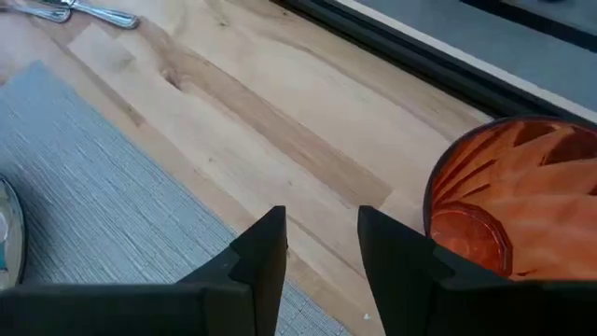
fingertips—the orange cup at (508,210) distance? Tell me briefly.
About 15.1 cm straight-line.
